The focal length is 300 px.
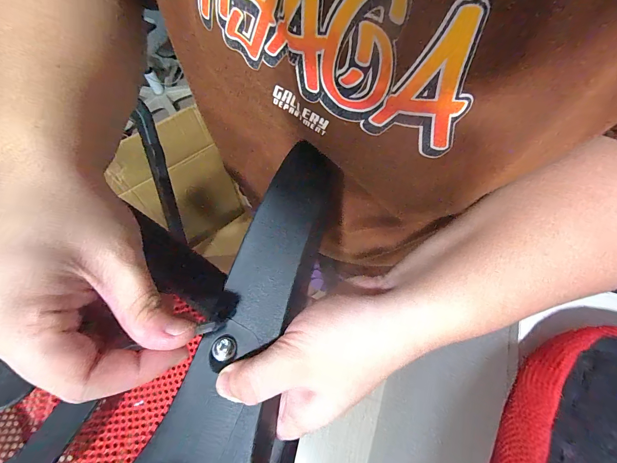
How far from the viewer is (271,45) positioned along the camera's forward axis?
159mm

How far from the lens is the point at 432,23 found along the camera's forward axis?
4.60 inches

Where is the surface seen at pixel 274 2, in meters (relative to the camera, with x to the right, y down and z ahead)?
(-0.016, -0.108, 0.144)

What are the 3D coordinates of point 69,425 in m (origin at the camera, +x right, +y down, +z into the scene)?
(-0.132, 0.107, 0.168)

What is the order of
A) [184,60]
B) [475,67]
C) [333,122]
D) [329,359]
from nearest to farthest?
[475,67], [329,359], [333,122], [184,60]

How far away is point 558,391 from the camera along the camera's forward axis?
252 mm

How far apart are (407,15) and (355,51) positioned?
0.027 meters

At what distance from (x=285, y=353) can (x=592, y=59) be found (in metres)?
0.167

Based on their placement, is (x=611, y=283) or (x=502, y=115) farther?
(x=611, y=283)

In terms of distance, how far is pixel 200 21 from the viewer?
17.8cm

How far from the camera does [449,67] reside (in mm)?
123

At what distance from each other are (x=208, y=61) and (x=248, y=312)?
0.161m

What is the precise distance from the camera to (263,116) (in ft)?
0.705

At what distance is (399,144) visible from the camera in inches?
6.29

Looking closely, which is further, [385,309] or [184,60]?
[184,60]

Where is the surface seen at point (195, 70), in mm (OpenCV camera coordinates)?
(-77, -110, 208)

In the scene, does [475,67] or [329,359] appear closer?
[475,67]

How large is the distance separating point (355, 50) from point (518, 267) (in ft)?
0.426

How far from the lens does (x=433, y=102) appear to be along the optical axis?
136 millimetres

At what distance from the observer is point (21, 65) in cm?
15.4

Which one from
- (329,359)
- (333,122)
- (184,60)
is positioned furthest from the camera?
(184,60)

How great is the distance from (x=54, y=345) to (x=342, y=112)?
160mm

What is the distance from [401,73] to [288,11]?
5.8 centimetres
